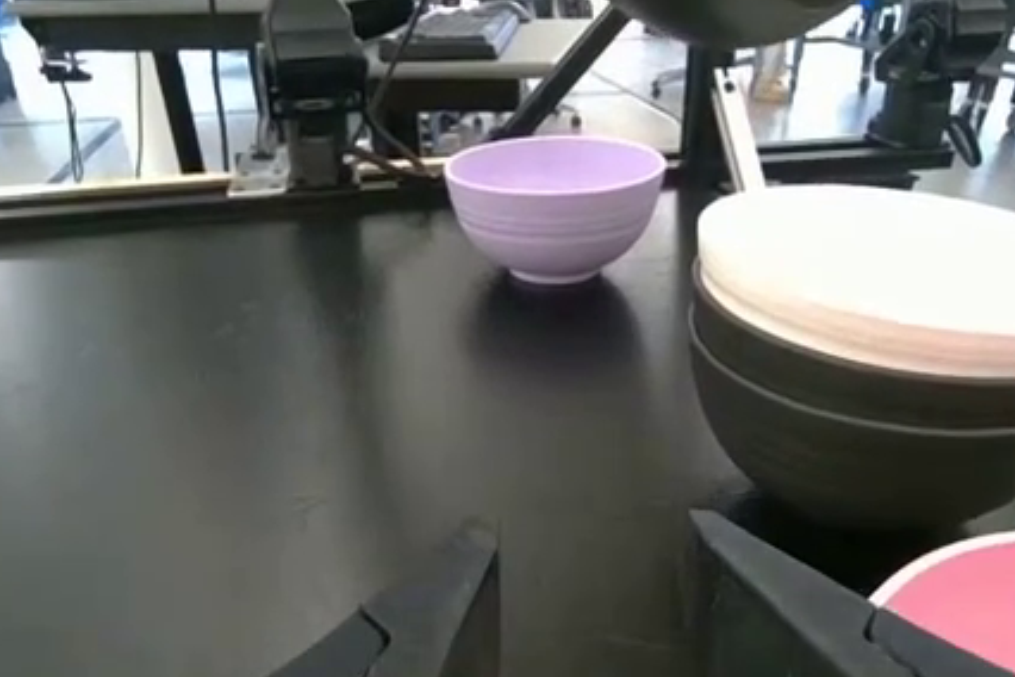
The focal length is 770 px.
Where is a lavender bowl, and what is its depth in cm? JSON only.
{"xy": [556, 194], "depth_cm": 46.4}
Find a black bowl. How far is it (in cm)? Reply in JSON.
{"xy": [863, 473], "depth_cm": 25.5}
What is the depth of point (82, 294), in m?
0.534
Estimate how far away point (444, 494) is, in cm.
33.9
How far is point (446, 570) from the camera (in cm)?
8.5
